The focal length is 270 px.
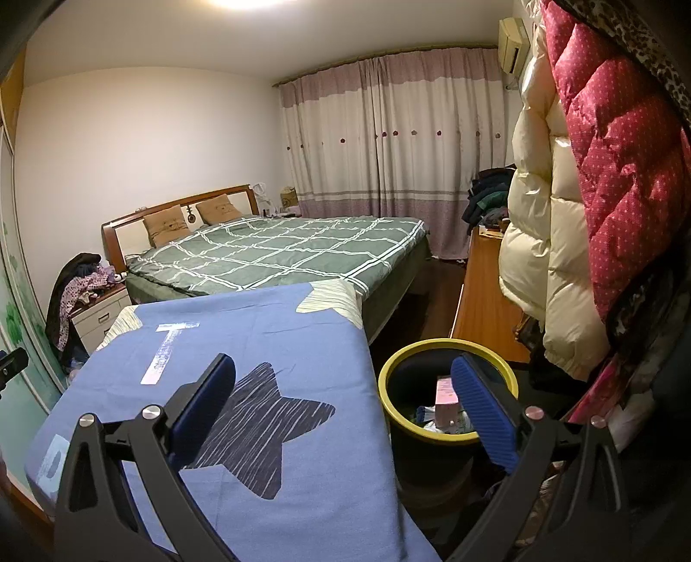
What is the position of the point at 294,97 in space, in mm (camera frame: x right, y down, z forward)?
(-684, -2647, 3063)

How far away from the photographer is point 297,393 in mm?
336

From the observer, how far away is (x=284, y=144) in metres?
3.424

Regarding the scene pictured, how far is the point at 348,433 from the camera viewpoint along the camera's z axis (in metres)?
0.269

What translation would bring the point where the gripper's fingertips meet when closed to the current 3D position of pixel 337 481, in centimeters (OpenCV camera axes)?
(-0.6, 16.3, 8.3)

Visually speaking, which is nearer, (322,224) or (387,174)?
(322,224)

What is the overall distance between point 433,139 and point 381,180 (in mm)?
815

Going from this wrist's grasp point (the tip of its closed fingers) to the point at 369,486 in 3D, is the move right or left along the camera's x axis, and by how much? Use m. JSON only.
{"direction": "right", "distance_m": 0.026}

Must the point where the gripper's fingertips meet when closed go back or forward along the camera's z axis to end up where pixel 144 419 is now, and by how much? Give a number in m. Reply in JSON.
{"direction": "back", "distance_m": 0.068}

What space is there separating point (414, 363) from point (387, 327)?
149.8cm

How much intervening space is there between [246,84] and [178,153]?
4.874ft

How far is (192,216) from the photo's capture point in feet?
8.073

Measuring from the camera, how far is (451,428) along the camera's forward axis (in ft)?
1.277

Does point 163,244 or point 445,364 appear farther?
point 163,244

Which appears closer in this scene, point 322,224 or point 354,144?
point 322,224

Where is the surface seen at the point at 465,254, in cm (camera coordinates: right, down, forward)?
(139.6, -32.8, 276.4)

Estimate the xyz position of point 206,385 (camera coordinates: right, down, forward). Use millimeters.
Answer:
(-54, 40, 89)

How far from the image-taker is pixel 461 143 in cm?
242.0

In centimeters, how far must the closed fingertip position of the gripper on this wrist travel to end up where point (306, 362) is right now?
28.5

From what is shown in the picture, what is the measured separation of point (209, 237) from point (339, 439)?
2405 mm

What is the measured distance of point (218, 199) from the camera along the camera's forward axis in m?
2.666

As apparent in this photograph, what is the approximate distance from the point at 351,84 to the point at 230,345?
342.4 centimetres

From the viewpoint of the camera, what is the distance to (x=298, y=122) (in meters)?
3.190

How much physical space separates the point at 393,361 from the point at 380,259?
37.94 inches

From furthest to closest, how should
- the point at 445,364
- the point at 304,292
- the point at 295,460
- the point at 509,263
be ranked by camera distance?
the point at 304,292
the point at 445,364
the point at 509,263
the point at 295,460

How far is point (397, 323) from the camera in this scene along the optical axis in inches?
78.32

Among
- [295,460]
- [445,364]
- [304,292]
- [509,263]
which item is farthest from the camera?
[304,292]
